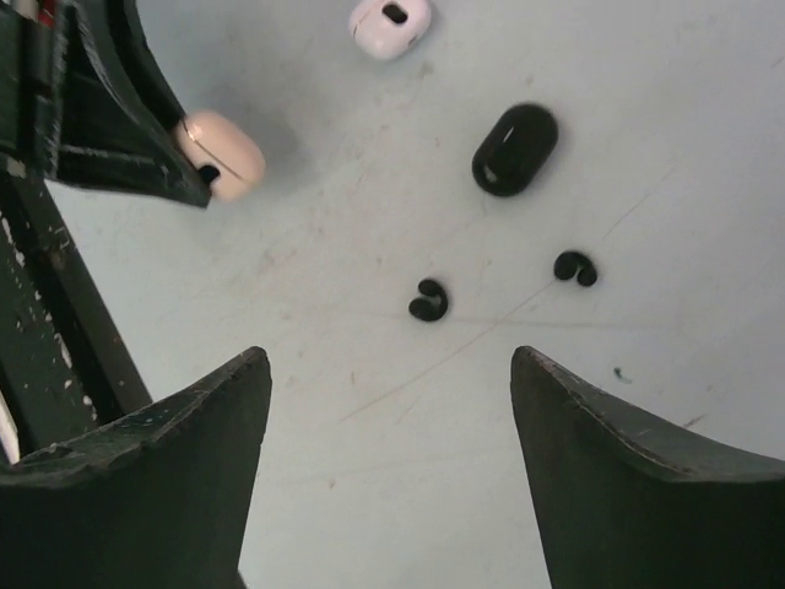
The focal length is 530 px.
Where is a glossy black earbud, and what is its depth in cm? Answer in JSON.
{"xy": [427, 307], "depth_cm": 31.9}
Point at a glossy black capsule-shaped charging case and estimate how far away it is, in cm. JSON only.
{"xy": [510, 156], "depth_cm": 32.6}
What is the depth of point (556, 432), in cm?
10.7
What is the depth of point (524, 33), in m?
0.37
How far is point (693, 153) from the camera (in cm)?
34.0
